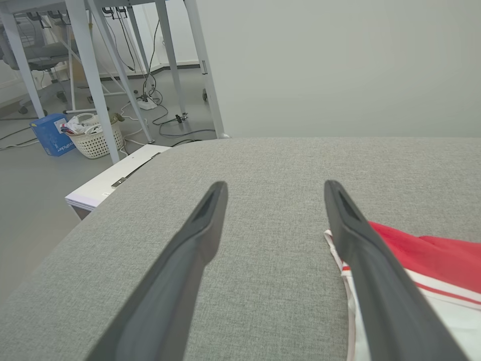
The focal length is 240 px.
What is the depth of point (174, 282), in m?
0.064
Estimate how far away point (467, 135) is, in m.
0.577
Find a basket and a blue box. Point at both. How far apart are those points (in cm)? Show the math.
Basket: at (91, 146), depth ≈ 127.1 cm
Blue box: at (55, 141), depth ≈ 136.4 cm
Difference in the image plane ≈ 28.7 cm
Depth difference = 136.4 - 127.1 = 9.3 cm
Straight-line distance = √(difference in the image plane² + depth difference²) = √(28.7² + 9.3²) = 30.2 cm
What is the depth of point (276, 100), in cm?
65.6
